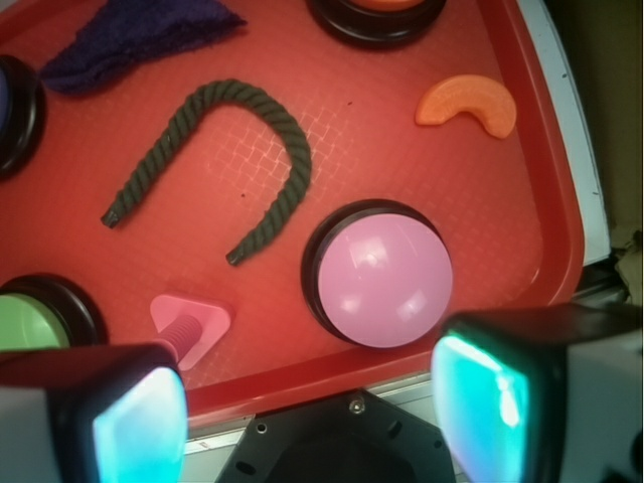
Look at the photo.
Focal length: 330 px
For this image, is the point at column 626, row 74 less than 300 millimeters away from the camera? Yes.
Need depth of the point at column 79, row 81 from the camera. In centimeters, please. 18.2 centimeters.
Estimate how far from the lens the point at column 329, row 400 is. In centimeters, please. 19.2 centimeters.
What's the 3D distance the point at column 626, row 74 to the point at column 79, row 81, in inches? 13.0 inches.
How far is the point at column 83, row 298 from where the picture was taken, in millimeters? 197 millimeters.
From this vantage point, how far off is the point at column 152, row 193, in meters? 0.198 meters.
